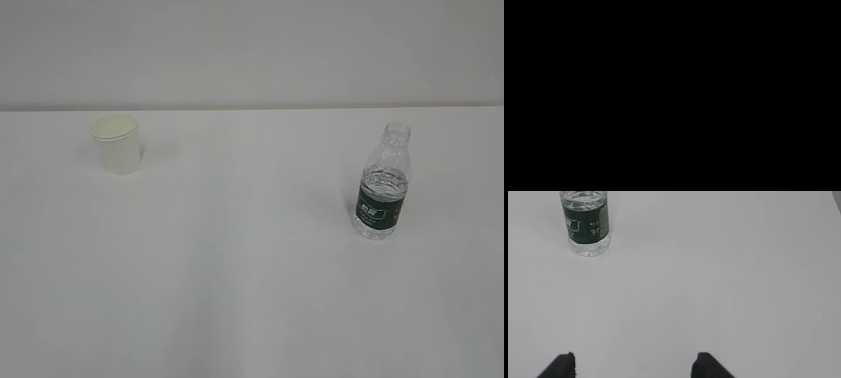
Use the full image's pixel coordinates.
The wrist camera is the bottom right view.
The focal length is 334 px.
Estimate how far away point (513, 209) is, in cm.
52.3
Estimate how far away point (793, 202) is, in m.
0.572
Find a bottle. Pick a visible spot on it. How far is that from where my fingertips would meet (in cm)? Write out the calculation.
Where the fingertips would meet: at (631, 364), depth: about 12.1 cm
Bottle: at (584, 207), depth: about 40.4 cm
Ahead = object depth - fingertip depth = 40.4 - 12.1 = 28.3 cm
Right of the fingertips: about -6.0 cm
Down from the fingertips: about -13.0 cm
Total distance = sqrt(ahead^2 + right^2 + down^2) = sqrt(28.3^2 + (-6.0)^2 + (-13.0)^2) = 31.7 cm
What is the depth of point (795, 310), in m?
0.430
